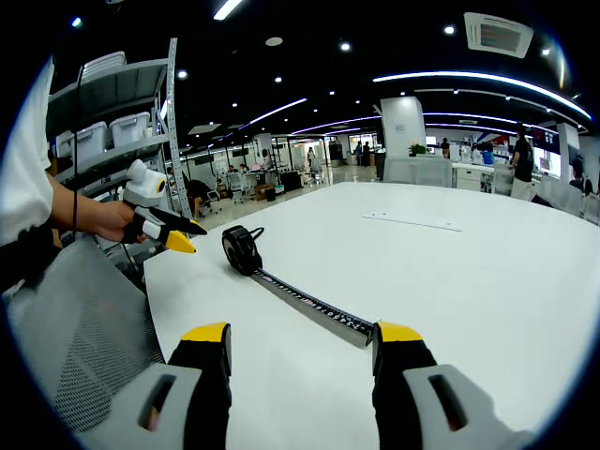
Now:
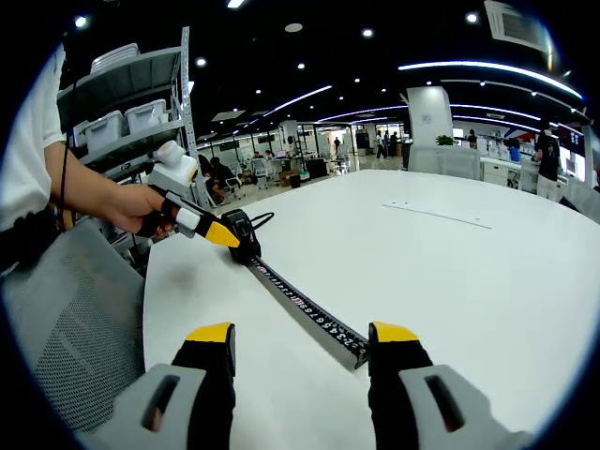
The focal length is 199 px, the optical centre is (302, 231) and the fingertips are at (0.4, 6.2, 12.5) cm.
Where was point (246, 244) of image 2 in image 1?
[248, 257]
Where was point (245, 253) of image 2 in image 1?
[248, 265]
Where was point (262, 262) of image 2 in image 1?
[265, 272]
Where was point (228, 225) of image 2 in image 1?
[231, 241]
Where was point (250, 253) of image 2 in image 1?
[253, 265]
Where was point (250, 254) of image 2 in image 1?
[253, 266]
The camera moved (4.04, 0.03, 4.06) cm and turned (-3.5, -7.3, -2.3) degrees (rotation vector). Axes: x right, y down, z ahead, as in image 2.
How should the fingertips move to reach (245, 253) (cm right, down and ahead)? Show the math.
Match in image 1: (248, 265)
Lens distortion: small
Corrected for the turn = (248, 265) rotated by (3.5, 7.3, 2.3) degrees = (274, 250)
Shift in x = 274 - 245 = 29 px
Pixels from centre = 274 - 302 = -28 px
Depth = (focal length * move right - pixels from centre * move ahead) / shift = (199 * 4.04 - (-28) * 4.06) / 29 = (803.96 - (-113.68)) / 29 = 917.64 / 29 = 31.6 cm
Right of the camera ≈ -9.5 cm
Down from the camera ≈ 3.6 cm
Offset = (right, down, depth) - fingertips = (-9.5, 3.6, 31.6) - (0.4, 6.2, 12.5) = (-9.9, -2.6, 19.1) cm
Between the fingers? no
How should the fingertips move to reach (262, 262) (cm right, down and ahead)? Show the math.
Match in image 1: (265, 272)
Lens distortion: small
Corrected for the turn = (265, 272) rotated by (3.5, 7.3, 2.3) degrees = (290, 258)
Shift in x = 290 - 262 = 28 px
Pixels from centre = 290 - 302 = -12 px
Depth = (focal length * move right - pixels from centre * move ahead) / shift = (199 * 4.04 - (-12) * 4.06) / 28 = (803.96 - (-48.72)) / 28 = 852.68 / 28 = 30.5 cm
Right of the camera ≈ -6.4 cm
Down from the camera ≈ 4.8 cm
Offset = (right, down, depth) - fingertips = (-6.4, 4.8, 30.5) - (0.4, 6.2, 12.5) = (-6.8, -1.4, 18.0) cm
Between the fingers? no
